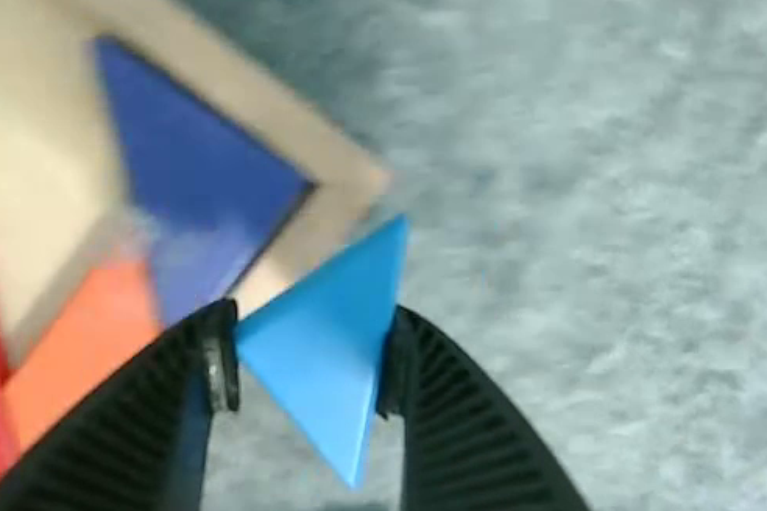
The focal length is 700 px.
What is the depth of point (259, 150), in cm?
13.7
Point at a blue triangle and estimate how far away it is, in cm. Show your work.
Pixel: (314, 343)
Edges: (239, 324), (381, 353)
Size in pixels = sqrt((381 - 239)^2 + (353 - 324)^2) = 145 px
Physical size: about 2.3 cm
Distance from the camera = focal length * physical size / size in pixels = 700 * 2.3 / 145 = 11.1 cm
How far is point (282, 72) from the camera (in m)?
0.142
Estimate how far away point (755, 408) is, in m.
0.163
